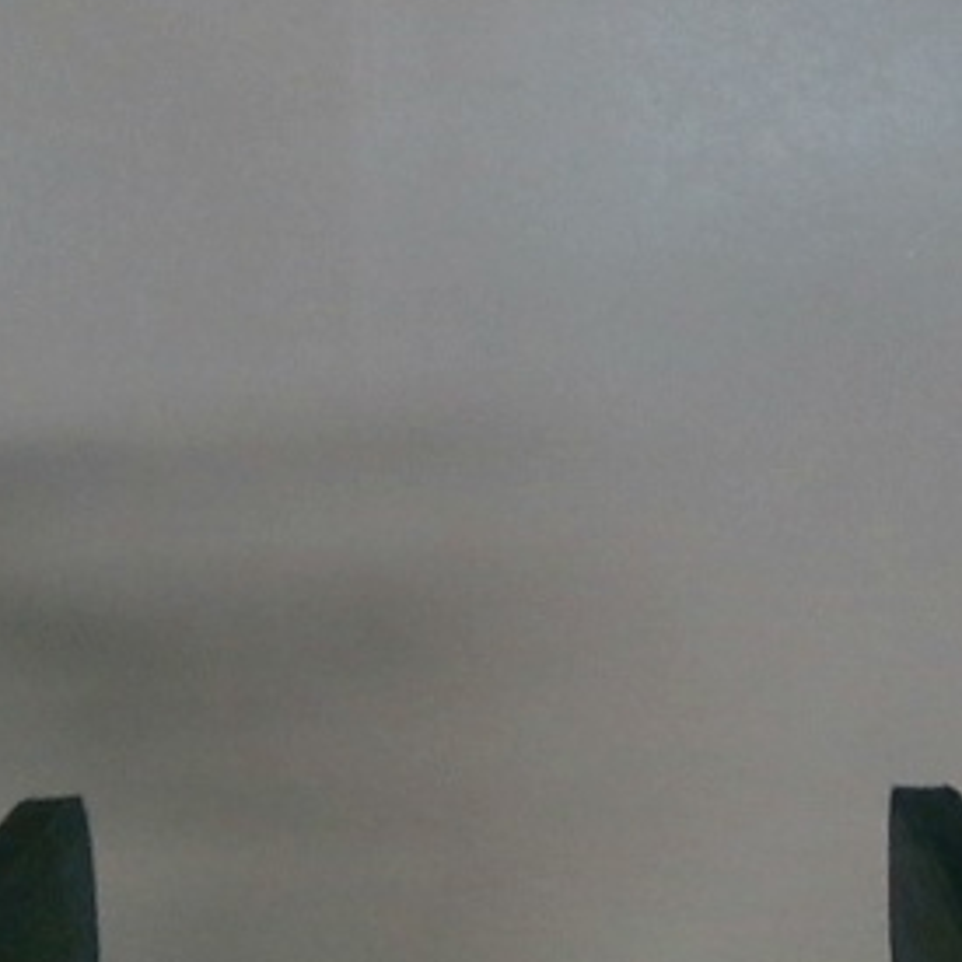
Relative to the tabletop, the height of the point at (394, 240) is 0.00 m.
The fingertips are 0.48 m off the tabletop.
